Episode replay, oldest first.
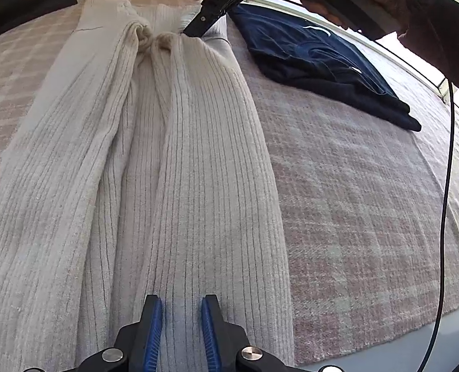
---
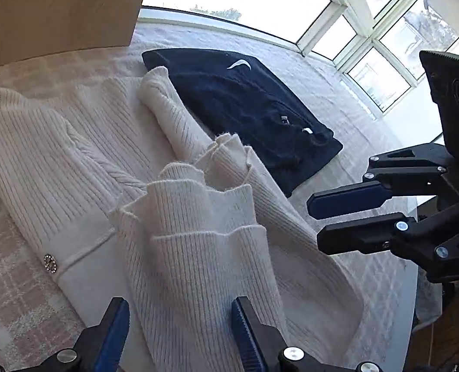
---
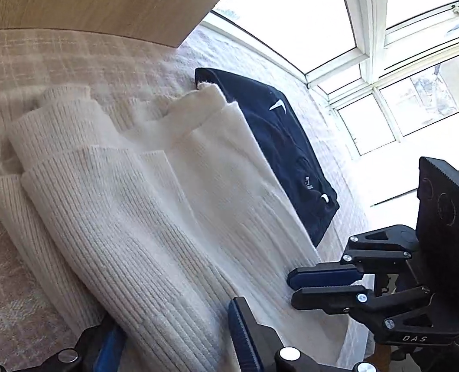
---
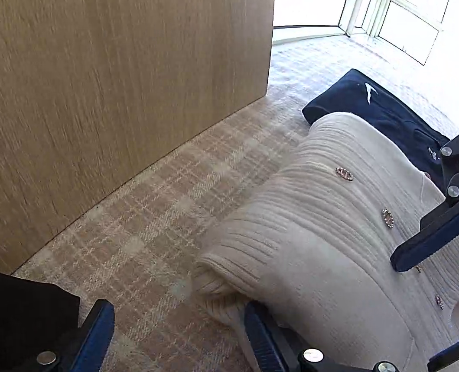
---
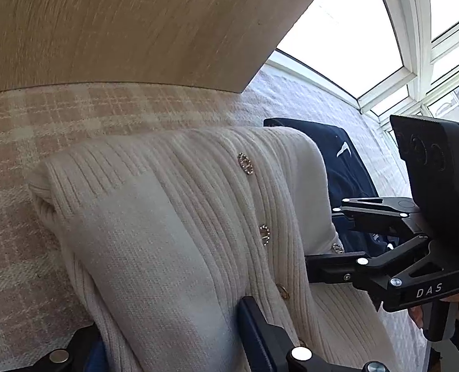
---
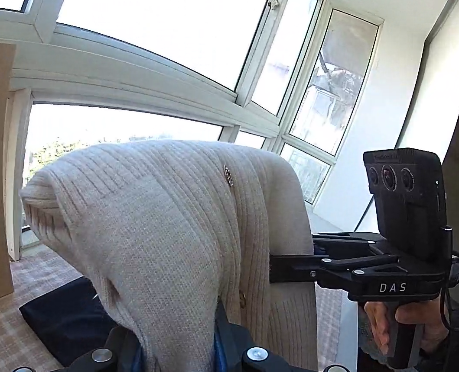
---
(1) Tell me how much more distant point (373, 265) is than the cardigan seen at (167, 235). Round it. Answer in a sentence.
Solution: The distance from the camera to point (373, 265) minus the distance to the cardigan seen at (167, 235) comes out to 5 cm.
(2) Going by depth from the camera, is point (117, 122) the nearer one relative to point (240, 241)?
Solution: no
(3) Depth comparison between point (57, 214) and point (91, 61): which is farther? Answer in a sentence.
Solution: As for point (57, 214) and point (91, 61), the farther away is point (91, 61).
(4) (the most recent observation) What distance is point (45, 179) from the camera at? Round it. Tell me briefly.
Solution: In camera coordinates, point (45, 179) has a depth of 8 cm.
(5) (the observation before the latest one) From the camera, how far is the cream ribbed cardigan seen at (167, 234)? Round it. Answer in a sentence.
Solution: From where the picture was taken, the cream ribbed cardigan seen at (167, 234) is about 9 cm away.
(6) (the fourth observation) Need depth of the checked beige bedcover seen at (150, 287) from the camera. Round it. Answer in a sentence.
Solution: In camera coordinates, the checked beige bedcover seen at (150, 287) has a depth of 15 cm.
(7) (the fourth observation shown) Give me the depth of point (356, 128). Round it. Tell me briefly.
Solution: Looking through the camera, point (356, 128) is about 18 cm away.
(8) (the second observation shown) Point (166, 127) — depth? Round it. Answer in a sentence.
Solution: Seen from the camera, point (166, 127) lies at a depth of 23 cm.
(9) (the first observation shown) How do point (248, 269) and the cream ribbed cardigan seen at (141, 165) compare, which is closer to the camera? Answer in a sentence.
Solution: When point (248, 269) and the cream ribbed cardigan seen at (141, 165) are compared by distance to the camera, the closer is point (248, 269).
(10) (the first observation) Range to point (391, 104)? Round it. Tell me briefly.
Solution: Point (391, 104) has a depth from the camera of 35 cm.
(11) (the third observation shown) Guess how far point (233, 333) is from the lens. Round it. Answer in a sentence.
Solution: From where the picture was taken, point (233, 333) is about 9 cm away.
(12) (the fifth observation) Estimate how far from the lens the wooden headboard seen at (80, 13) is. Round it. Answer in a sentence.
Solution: The wooden headboard seen at (80, 13) sits 13 cm from the camera.
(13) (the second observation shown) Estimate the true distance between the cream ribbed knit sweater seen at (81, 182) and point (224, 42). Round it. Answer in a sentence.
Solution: The Euclidean distance from the cream ribbed knit sweater seen at (81, 182) to point (224, 42) measures 53 cm.
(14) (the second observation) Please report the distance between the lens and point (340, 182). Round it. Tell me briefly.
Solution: Looking through the camera, point (340, 182) is about 43 cm away.
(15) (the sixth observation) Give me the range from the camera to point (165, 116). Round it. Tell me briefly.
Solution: The z-distance from the camera to point (165, 116) is 74 cm.
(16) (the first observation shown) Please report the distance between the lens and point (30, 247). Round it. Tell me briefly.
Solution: Point (30, 247) appears at a camera distance of 11 cm.
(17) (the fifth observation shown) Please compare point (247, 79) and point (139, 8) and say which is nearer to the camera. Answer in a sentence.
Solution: Comparing point (247, 79) with point (139, 8), the nearer to the camera is point (139, 8).
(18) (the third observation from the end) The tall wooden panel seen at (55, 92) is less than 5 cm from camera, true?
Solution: no
